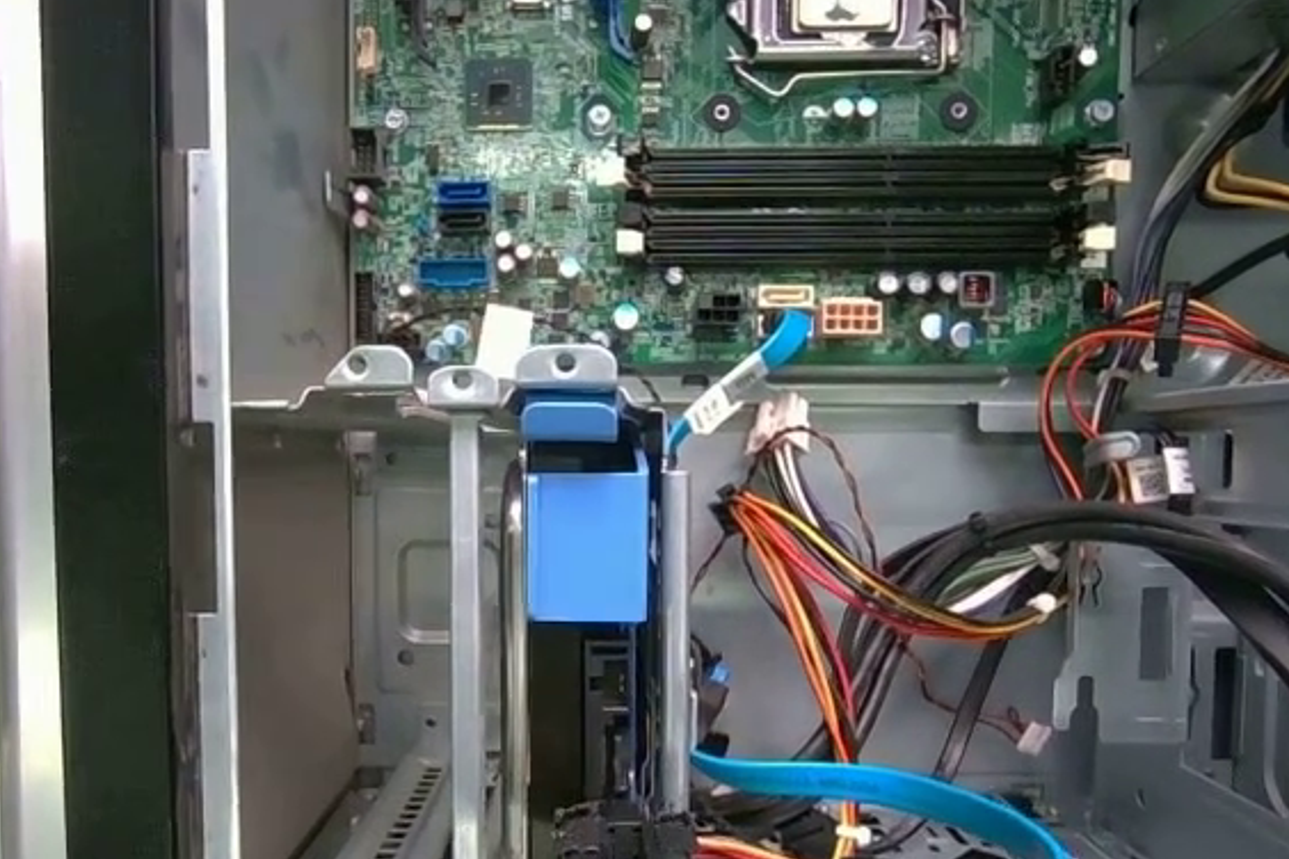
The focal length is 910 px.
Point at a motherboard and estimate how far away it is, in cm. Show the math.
Position in the image: (652, 149)
Edges: (353, 158), (1125, 158)
Size in the image = 1125 - 353 = 772 px
Actual size ≈ 23.9 cm
Distance = focal length * actual size / size in the image = 910 * 23.9 / 772 = 28.2 cm
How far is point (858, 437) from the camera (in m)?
0.304
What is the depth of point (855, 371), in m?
0.298
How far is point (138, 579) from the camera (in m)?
0.145
